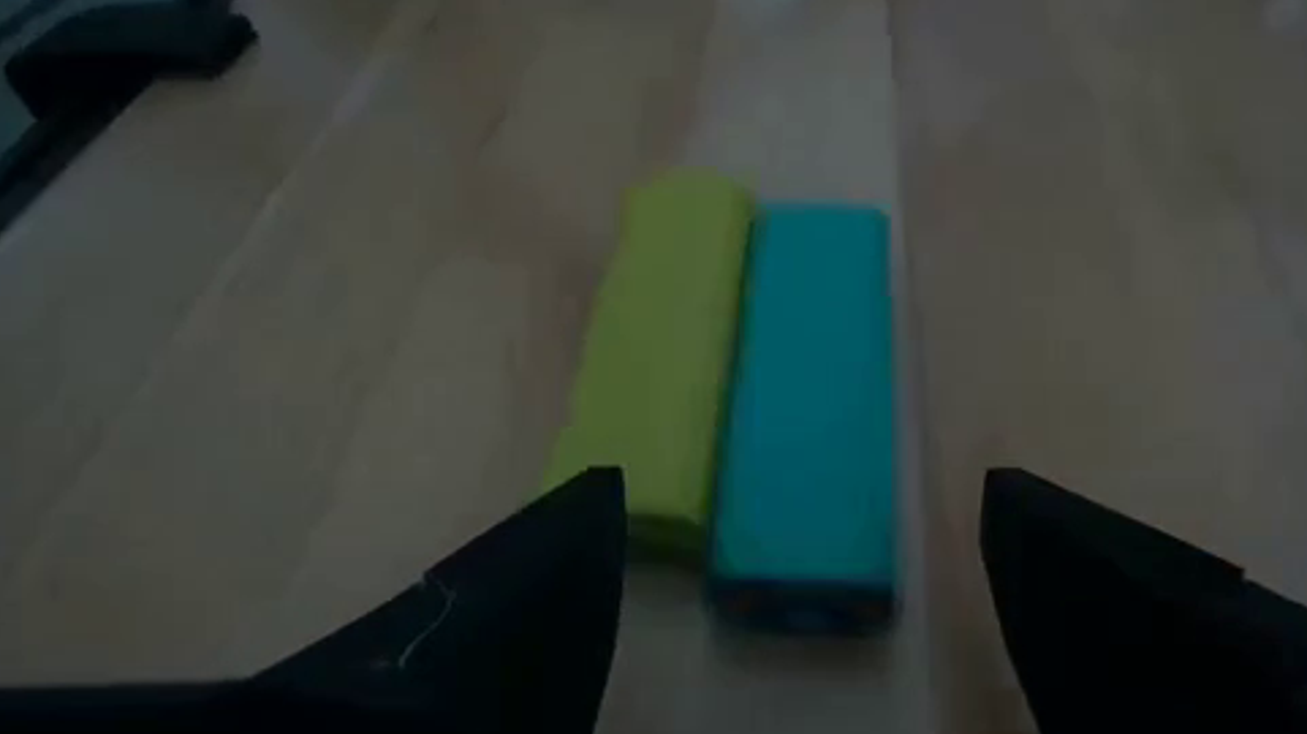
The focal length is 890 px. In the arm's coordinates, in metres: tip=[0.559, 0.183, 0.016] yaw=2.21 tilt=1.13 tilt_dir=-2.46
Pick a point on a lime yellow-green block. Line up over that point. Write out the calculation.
Lime yellow-green block: at (658, 357)
Spot straight below the gripper: (811, 536)
Offset right in the image ≈ -0.021 m
Offset up in the image ≈ 0.033 m
Image right, in the arm's axes = (cos(yaw), sin(yaw)) = (cos(2.21), sin(2.21)) = (-0.597, 0.803)
Image up, in the arm's axes = (-sin(yaw), cos(yaw)) = (-0.803, -0.597)
Move = offset right × image right + offset up × image up = -0.021 × (-0.597, 0.803) + 0.033 × (-0.803, -0.597) = (-0.014, -0.037) m
Goal = tip + move = (0.559, 0.183) + (-0.014, -0.037) = (0.545, 0.146) m
Distance to move = √((-0.014)² + (-0.037)²) = 0.040 m
Lined up already (within 0.02 m)? 0.040 ≥ 0.02, so no
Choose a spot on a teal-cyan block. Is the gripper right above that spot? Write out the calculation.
Teal-cyan block: at (811, 395)
Spot straight below the gripper: (811, 536)
Offset right in the image ≈ 0.002 m
Offset up in the image ≈ 0.025 m
Image right, in the arm's axes = (cos(yaw), sin(yaw)) = (cos(2.21), sin(2.21)) = (-0.597, 0.803)
Image up, in the arm's axes = (-sin(yaw), cos(yaw)) = (-0.803, -0.597)
Move = offset right × image right + offset up × image up = 0.002 × (-0.597, 0.803) + 0.025 × (-0.803, -0.597) = (-0.021, -0.013) m
Goal = tip + move = (0.559, 0.183) + (-0.021, -0.013) = (0.538, 0.170) m
Distance to move = √((-0.021)² + (-0.013)²) = 0.025 m
Lined up (within 0.02 m)? 0.025 ≥ 0.02, so no
